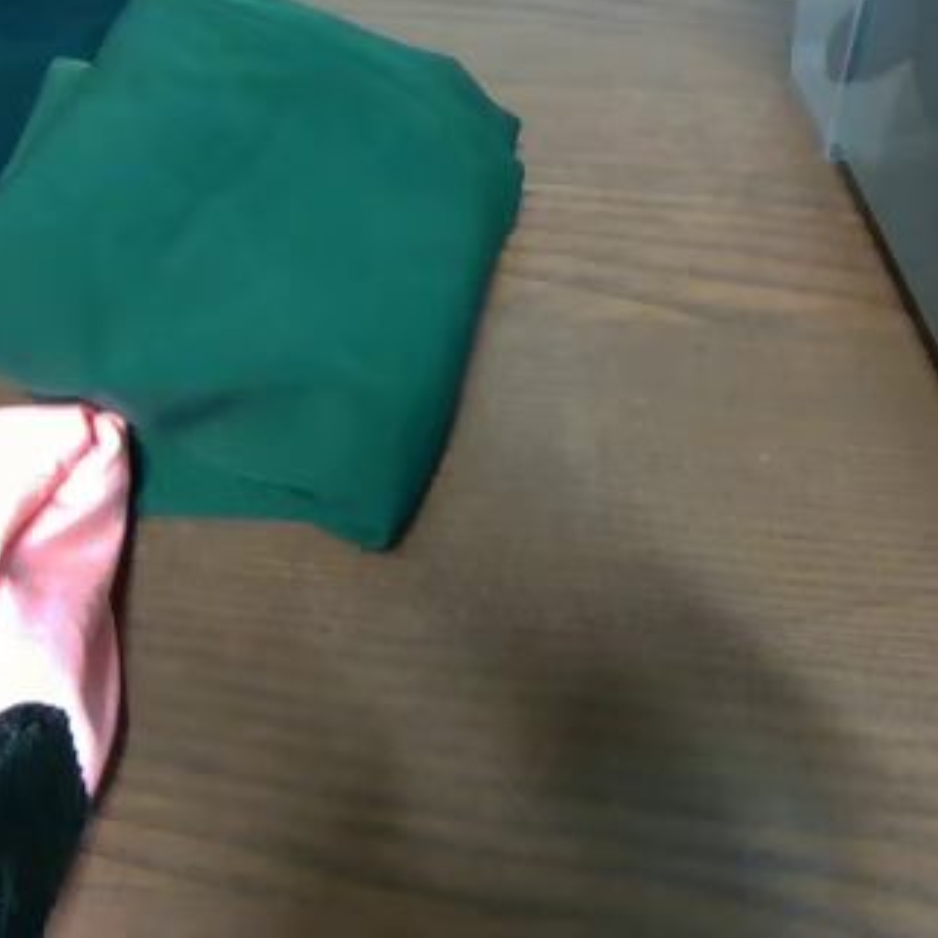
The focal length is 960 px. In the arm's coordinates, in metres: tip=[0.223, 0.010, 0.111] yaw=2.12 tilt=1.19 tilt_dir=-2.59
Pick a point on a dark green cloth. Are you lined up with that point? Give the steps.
Dark green cloth: pixel (218, 268)
Spot straight below the gripper: below the image
Error right in the image ≈ -0.072 m
Error up in the image ≈ 0.146 m
Image right, in the arm's axes = (cos(yaw), sin(yaw)) = (cos(2.12), sin(2.12)) = (-0.522, 0.853)
Image up, in the arm's axes = (-sin(yaw), cos(yaw)) = (-0.853, -0.522)
Move = error right × image right + error up × image up = -0.072 × (-0.522, 0.853) + 0.146 × (-0.853, -0.522) = (-0.087, -0.138) m
New position = tip + move = (0.223, 0.010) + (-0.087, -0.138) = (0.136, -0.128) m
Distance to move = √((-0.087)² + (-0.138)²) = 0.163 m
Lined up (within 0.02 m)? 0.163 ≥ 0.02, so no
